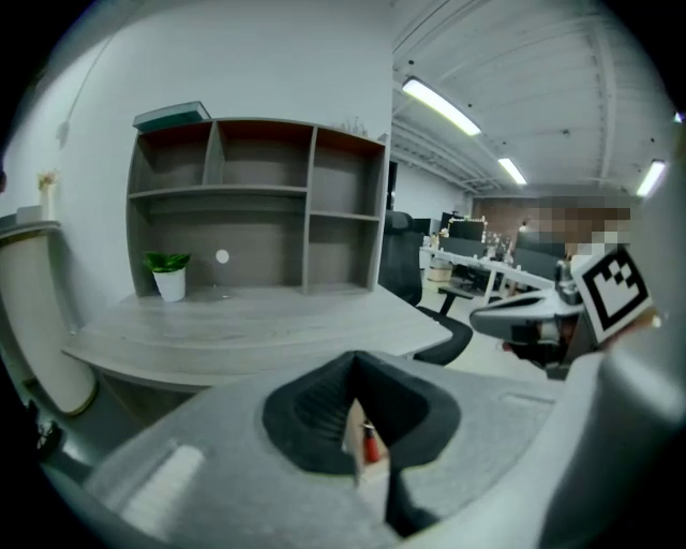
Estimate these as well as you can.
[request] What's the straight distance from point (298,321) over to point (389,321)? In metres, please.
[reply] 0.235
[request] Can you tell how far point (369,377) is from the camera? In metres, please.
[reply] 0.089
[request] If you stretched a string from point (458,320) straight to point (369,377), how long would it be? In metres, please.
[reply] 2.276
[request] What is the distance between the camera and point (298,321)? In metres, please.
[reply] 0.380
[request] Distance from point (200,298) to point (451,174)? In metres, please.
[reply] 4.996
